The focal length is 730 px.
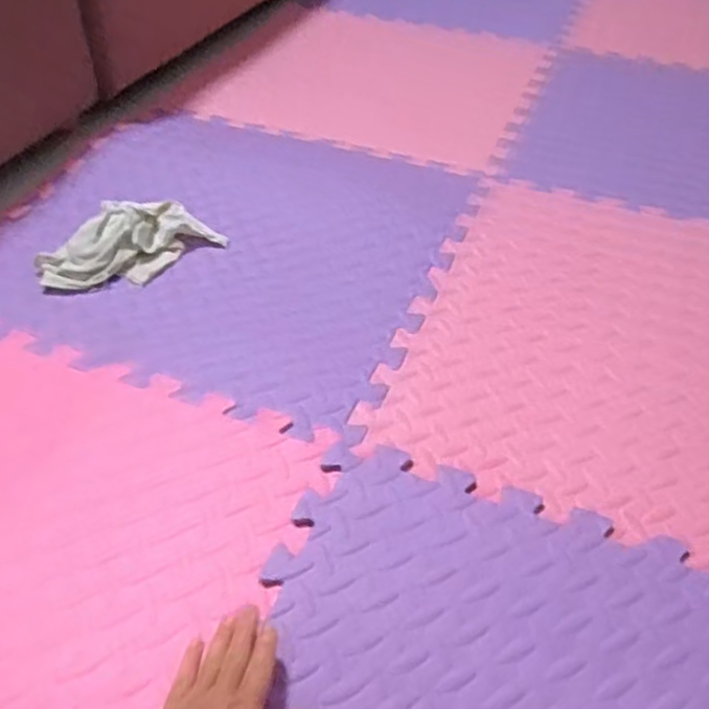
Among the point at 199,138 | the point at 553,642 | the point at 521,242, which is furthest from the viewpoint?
the point at 199,138

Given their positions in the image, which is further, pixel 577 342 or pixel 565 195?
pixel 565 195

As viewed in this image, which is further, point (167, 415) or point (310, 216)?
point (310, 216)

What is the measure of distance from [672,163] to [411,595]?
0.89 meters

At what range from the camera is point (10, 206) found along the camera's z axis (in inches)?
41.65

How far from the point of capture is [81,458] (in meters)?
0.72

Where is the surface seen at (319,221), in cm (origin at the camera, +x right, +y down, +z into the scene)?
(-4.9, -18.8, 102.4)

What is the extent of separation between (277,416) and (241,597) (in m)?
0.20

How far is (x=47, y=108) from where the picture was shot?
45.12 inches

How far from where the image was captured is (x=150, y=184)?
1080 millimetres

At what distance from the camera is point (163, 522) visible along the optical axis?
0.67m

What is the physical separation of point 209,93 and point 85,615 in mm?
1025

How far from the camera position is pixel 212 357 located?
2.711 ft

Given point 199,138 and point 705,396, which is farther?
point 199,138

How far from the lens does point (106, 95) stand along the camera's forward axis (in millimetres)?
1247

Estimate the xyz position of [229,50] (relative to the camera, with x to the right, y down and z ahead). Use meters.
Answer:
(-0.249, -0.605, 1.446)

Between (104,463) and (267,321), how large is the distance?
0.26 m

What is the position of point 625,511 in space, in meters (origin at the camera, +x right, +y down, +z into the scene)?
(0.254, 0.148, 0.681)

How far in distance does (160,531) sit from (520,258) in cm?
57.8

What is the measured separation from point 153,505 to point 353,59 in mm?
1103

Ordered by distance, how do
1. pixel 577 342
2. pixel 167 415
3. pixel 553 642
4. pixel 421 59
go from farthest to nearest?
pixel 421 59, pixel 577 342, pixel 167 415, pixel 553 642

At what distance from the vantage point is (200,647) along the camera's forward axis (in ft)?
1.80

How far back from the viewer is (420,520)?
661 mm
